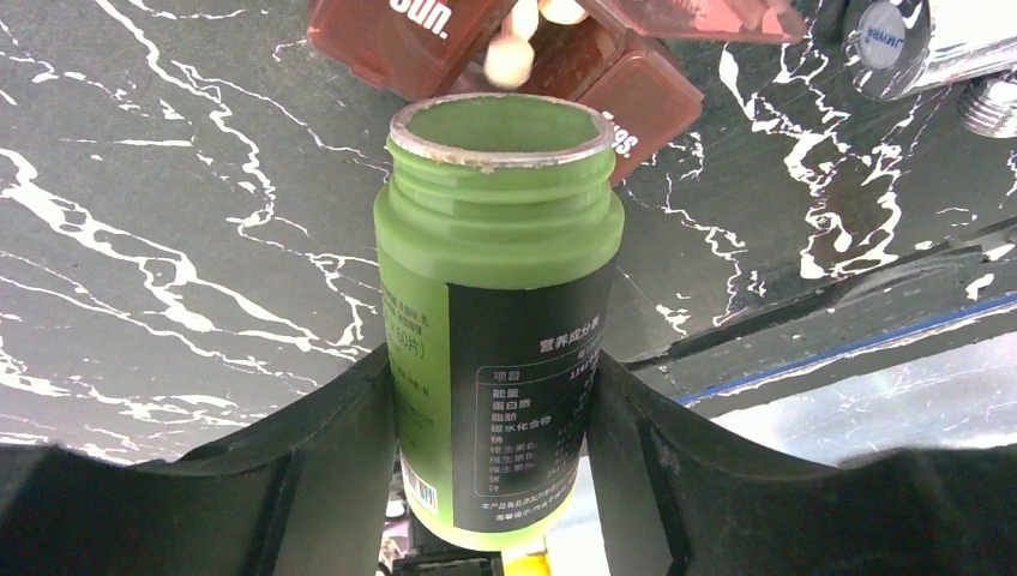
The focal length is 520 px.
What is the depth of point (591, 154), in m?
0.084
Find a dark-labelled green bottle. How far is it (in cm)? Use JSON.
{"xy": [498, 240], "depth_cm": 8.6}
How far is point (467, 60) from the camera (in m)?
0.109
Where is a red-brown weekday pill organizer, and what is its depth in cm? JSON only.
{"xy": [408, 42], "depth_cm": 10.2}
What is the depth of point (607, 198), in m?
0.095
